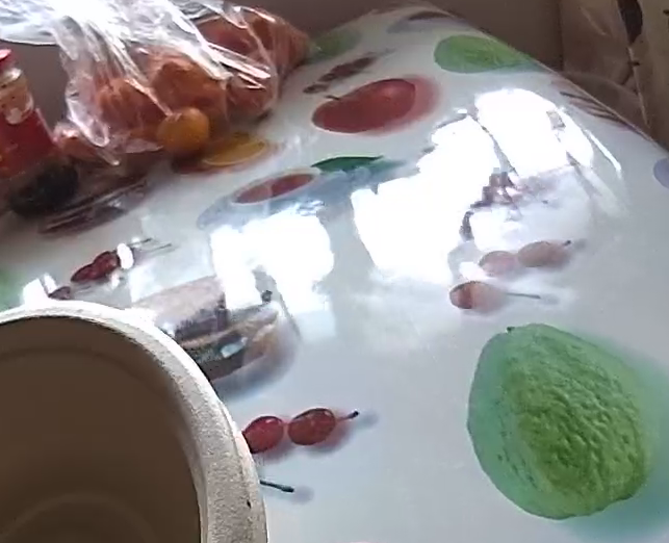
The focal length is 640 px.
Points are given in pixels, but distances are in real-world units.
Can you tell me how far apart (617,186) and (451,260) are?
10.8 cm

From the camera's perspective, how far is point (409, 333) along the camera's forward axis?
280 mm

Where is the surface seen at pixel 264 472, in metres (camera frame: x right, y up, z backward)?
(-0.026, -0.077, -0.236)

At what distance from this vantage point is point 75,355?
5.93 inches

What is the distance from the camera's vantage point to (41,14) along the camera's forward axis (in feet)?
1.565

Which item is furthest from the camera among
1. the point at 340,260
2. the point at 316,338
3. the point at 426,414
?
the point at 340,260

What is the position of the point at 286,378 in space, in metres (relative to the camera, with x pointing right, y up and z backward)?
(-0.021, -0.046, -0.275)

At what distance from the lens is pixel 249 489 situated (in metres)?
0.105

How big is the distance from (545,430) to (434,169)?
19.8cm

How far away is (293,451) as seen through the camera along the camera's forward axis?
0.242m

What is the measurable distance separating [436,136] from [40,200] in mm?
311

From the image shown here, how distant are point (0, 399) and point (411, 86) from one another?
1.316 feet

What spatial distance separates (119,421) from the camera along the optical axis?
14.9 centimetres

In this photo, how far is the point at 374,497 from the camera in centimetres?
21.8

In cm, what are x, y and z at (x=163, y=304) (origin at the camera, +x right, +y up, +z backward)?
(-9.2, -1.7, -33.9)

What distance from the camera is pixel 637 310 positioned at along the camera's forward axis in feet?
0.848

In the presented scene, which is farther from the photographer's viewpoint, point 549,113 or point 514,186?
point 549,113

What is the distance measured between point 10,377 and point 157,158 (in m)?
0.357

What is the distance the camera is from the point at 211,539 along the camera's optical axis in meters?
0.097

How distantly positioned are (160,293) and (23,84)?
238 millimetres

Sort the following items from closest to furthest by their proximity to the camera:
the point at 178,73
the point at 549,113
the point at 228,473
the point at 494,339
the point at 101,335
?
the point at 228,473 < the point at 101,335 < the point at 494,339 < the point at 549,113 < the point at 178,73

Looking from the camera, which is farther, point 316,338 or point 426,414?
point 316,338

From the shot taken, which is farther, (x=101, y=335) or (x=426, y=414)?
(x=426, y=414)
